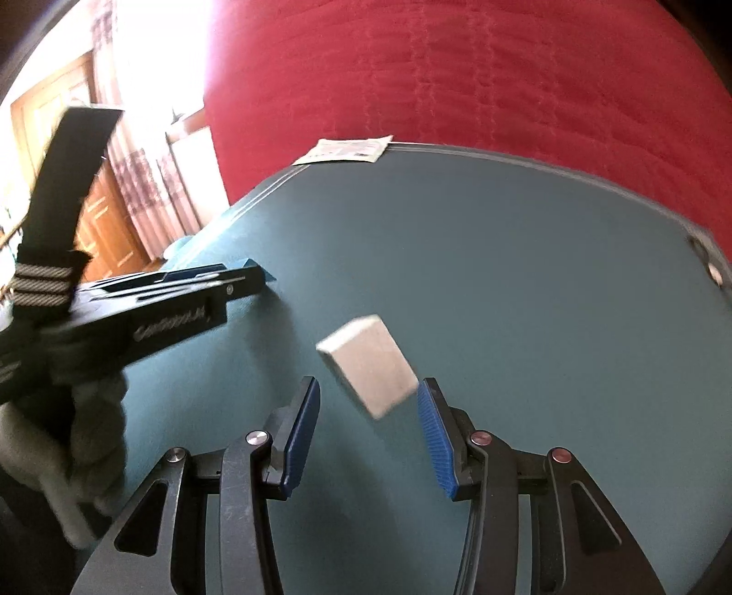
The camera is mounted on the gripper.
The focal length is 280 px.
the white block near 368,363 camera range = 13.1 cm.
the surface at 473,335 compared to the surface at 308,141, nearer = The surface at 473,335.
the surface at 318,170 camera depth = 37.0 cm.
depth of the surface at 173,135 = 114.1 cm.
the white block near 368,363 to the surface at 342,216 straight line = 17.9 cm.
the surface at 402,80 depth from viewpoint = 35.1 cm.
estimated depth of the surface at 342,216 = 26.5 cm.
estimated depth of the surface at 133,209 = 142.3 cm.
